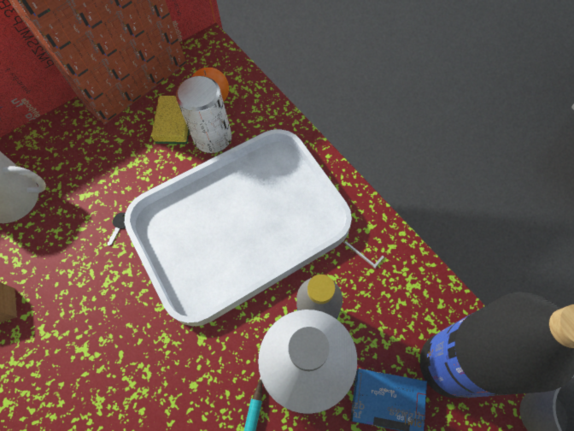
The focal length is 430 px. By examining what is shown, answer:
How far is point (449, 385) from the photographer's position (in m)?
0.510

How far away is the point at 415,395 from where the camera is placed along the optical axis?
55.6 centimetres

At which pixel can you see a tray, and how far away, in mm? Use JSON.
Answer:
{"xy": [236, 226], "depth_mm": 690}

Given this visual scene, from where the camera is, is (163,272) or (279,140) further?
(279,140)

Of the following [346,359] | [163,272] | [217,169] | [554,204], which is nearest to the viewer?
[346,359]

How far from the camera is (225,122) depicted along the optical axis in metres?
0.708

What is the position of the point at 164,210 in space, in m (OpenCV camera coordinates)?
(-0.196, -0.007, 0.705)

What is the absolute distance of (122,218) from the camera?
0.702m

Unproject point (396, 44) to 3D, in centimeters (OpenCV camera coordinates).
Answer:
(48.3, -75.2, 187.9)

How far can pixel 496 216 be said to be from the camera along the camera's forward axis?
153.0cm

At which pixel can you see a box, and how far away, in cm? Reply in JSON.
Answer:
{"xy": [389, 401], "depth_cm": 55.4}

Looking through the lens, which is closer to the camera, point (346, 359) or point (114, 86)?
point (346, 359)

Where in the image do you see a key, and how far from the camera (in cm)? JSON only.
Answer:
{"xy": [118, 226], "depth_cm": 69.7}

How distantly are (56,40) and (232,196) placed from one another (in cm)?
32.7

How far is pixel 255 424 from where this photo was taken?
56.5cm

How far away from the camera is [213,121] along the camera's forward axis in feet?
2.211

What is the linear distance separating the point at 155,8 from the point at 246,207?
0.349 meters

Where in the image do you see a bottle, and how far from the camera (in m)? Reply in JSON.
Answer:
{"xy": [509, 348], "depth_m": 0.360}

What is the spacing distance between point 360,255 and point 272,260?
0.448 feet

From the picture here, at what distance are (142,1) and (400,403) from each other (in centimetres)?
69.1

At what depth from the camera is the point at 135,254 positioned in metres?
0.680
